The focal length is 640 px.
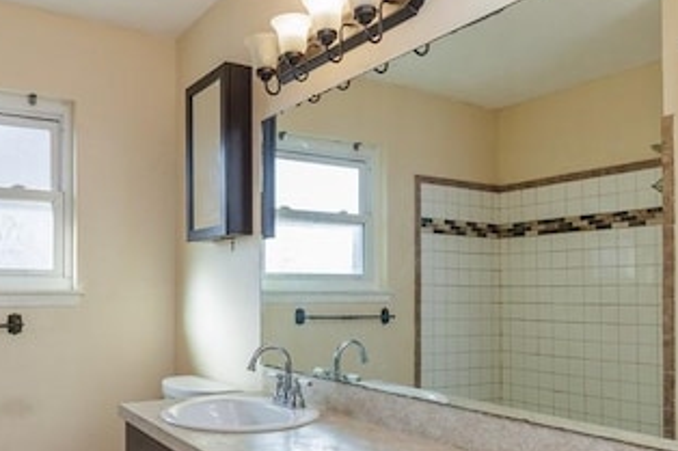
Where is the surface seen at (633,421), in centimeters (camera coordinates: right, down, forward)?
(55, 38, 123)

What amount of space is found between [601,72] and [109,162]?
7.33ft

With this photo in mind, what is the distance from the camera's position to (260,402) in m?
2.05

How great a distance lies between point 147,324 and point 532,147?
6.87 ft

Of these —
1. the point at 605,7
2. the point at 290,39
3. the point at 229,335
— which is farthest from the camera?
the point at 229,335

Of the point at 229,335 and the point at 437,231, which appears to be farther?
the point at 229,335

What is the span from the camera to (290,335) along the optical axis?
7.42 ft

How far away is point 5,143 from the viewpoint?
277cm

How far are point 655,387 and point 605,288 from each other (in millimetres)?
222

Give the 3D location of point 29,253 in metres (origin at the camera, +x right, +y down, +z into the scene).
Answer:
(-1.41, 0.13, 2.76)

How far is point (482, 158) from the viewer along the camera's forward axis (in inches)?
65.0

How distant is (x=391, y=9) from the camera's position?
74.1 inches

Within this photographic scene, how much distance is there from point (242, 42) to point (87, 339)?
4.86 feet

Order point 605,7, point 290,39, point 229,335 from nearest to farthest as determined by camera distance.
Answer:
1. point 605,7
2. point 290,39
3. point 229,335

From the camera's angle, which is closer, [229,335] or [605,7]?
[605,7]

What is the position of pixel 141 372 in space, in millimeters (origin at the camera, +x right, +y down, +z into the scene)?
(-958, 712, 2943)

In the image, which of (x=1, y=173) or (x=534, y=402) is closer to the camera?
(x=534, y=402)

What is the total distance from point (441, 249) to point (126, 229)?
5.78 ft

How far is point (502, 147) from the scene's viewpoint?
1.60m

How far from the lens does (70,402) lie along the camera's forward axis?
273cm

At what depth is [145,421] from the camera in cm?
178

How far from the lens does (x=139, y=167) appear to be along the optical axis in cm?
303

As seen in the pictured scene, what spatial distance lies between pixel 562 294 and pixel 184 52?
2310 mm
